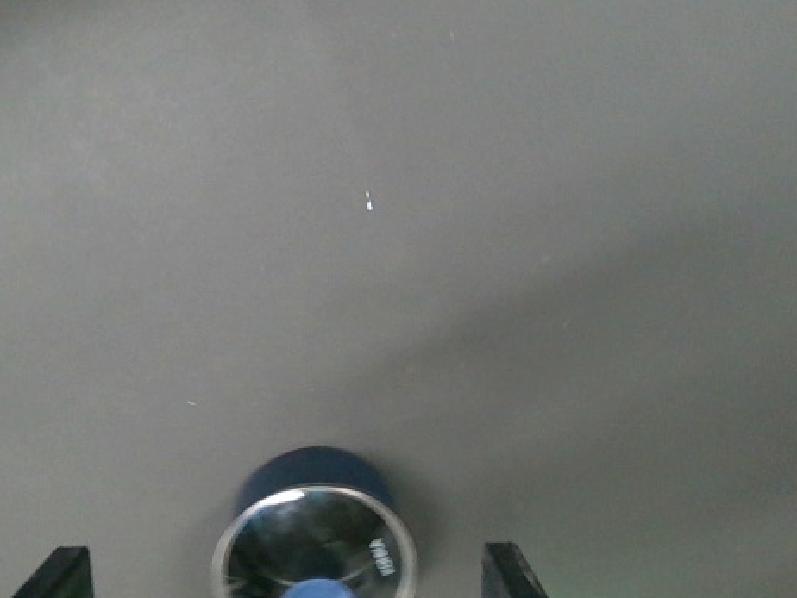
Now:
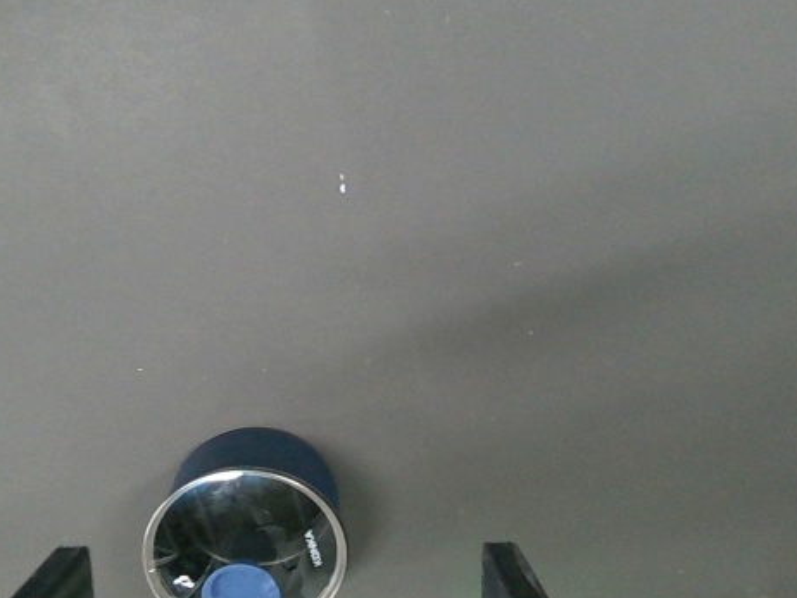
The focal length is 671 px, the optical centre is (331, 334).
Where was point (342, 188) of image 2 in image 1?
[369, 206]
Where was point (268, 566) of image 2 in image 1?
[338, 581]
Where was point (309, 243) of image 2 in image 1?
[343, 262]
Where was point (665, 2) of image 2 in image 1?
out of view
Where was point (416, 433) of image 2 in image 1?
[466, 435]
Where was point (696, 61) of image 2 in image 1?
[694, 45]
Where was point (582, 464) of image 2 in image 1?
[632, 449]
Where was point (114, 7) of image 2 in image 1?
[138, 61]
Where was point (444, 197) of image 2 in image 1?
[468, 202]
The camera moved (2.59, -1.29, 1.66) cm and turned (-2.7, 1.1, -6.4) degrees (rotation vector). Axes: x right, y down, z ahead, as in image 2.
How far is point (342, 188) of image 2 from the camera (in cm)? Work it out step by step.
Match in image 1: (369, 206)
Lens distortion: small
Corrected for the turn = (369, 206) rotated by (2.7, -1.1, 6.4) degrees = (372, 178)
Disparity in x = 372 - 342 = 30 px
Pixels from centre = 372 - 331 = 41 px
Depth = (focal length × move right - pixels from centre × move ahead) / disparity = (671 × 2.59 - 41 × 1.66) / 30 = (1737.89 - 68.06) / 30 = 1669.83 / 30 = 55.7 cm
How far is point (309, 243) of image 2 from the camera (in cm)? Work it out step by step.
Match in image 1: (343, 262)
Lens distortion: small
Corrected for the turn = (343, 262) rotated by (2.7, -1.1, 6.4) degrees = (340, 231)
Disparity in x = 340 - 309 = 31 px
Pixels from centre = 340 - 331 = 9 px
Depth = (focal length × move right - pixels from centre × move ahead) / disparity = (671 × 2.59 - 9 × 1.66) / 31 = (1737.89 - 14.94) / 31 = 1722.95 / 31 = 55.6 cm
